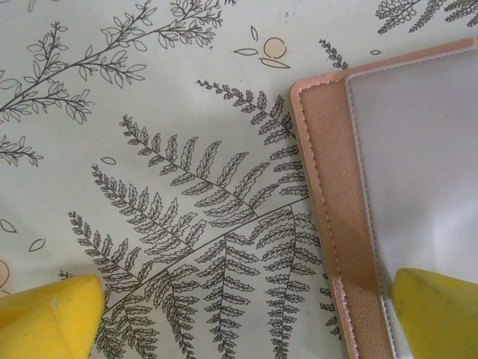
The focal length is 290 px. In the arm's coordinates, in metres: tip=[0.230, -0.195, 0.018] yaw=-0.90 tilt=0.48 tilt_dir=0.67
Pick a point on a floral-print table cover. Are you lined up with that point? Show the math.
Floral-print table cover: pixel (151, 171)
Where the gripper would land: (247, 281)
Error right in the picture ≈ -0.031 m
Error up in the picture ≈ 0.038 m
Picture right, in the arm's axes = (cos(yaw), sin(yaw)) = (cos(-0.90), sin(-0.90)) = (0.622, -0.783)
Picture up, in the arm's axes = (-sin(yaw), cos(yaw)) = (0.783, 0.622)
Move = error right × picture right + error up × picture up = -0.031 × (0.622, -0.783) + 0.038 × (0.783, 0.622) = (0.010, 0.048) m
Goal = tip + move = (0.230, -0.195) + (0.010, 0.048) = (0.240, -0.147) m
Distance to move = √(0.010² + 0.048²) = 0.049 m
Lined up (within 0.02 m)? 0.049 ≥ 0.02, so no
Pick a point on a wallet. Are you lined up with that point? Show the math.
Wallet: pixel (387, 127)
Where the gripper would land: (247, 281)
Error right in the picture ≈ 0.046 m
Error up in the picture ≈ 0.050 m
Picture right, in the arm's axes = (cos(yaw), sin(yaw)) = (cos(-0.90), sin(-0.90)) = (0.622, -0.783)
Picture up, in the arm's axes = (-sin(yaw), cos(yaw)) = (0.783, 0.622)
Move = error right × picture right + error up × picture up = 0.046 × (0.622, -0.783) + 0.050 × (0.783, 0.622) = (0.068, -0.005) m
Goal = tip + move = (0.230, -0.195) + (0.068, -0.005) = (0.298, -0.200) m
Distance to move = √(0.068² + (-0.005)²) = 0.068 m
Lined up (within 0.02 m)? 0.068 ≥ 0.02, so no
